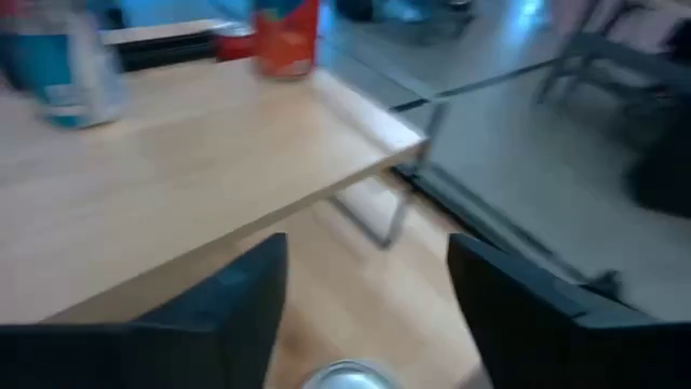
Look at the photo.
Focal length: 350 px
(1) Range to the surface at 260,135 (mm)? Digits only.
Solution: 268
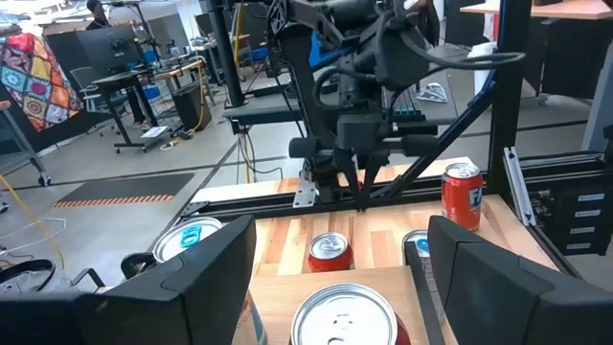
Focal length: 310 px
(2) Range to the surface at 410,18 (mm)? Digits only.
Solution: 356
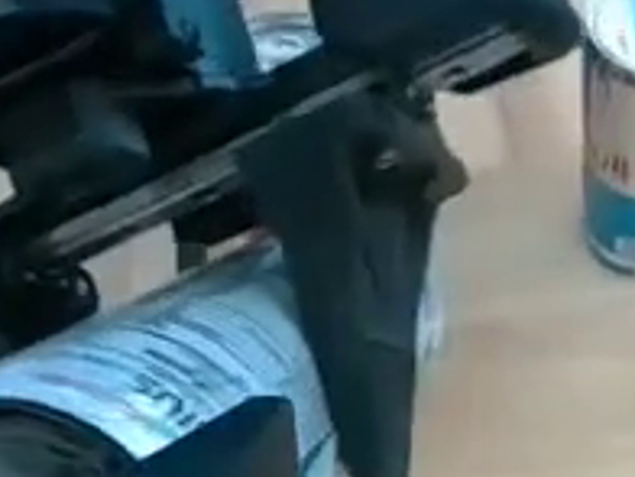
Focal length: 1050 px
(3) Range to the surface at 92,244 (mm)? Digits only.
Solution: 247
